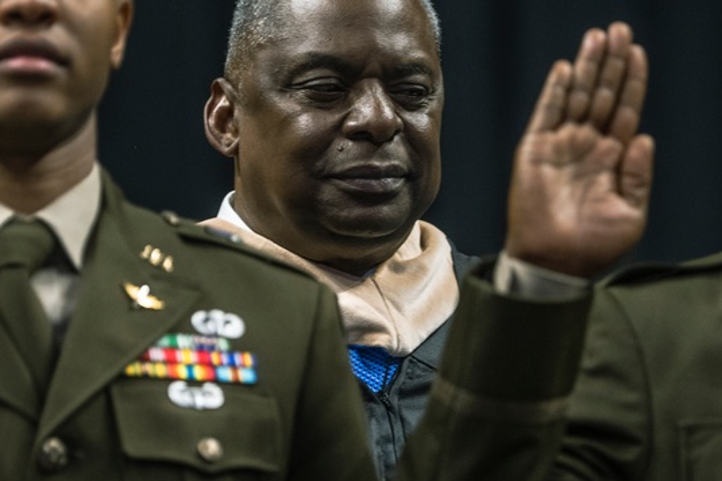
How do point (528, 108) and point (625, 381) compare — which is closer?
point (625, 381)

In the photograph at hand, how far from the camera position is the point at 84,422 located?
14.0 feet

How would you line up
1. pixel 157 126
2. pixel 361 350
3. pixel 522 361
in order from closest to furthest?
pixel 522 361 → pixel 361 350 → pixel 157 126

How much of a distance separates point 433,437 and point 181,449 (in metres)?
0.26

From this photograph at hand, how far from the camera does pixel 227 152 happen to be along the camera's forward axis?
6905 millimetres

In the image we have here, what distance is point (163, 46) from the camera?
25.1ft

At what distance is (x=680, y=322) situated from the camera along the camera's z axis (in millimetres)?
4853

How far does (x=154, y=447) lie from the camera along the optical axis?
4.31 meters

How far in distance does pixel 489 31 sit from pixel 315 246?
1562 millimetres

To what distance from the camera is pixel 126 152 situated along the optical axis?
7652 mm

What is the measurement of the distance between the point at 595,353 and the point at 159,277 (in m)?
0.54

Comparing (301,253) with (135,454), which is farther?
(301,253)

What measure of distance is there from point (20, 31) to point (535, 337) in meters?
0.60

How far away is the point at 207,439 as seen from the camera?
4.37 m

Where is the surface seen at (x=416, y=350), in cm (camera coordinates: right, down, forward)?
(8, 16, 630)

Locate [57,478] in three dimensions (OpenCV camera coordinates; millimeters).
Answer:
(-294, 230, 4211)

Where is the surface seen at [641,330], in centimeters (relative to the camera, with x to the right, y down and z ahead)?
(31, 10, 482)

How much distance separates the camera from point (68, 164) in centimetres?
450

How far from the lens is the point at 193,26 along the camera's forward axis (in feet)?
25.1

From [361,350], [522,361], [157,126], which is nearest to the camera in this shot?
[522,361]

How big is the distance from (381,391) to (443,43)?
183 centimetres

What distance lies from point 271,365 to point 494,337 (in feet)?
1.38

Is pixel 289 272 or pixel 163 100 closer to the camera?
pixel 289 272
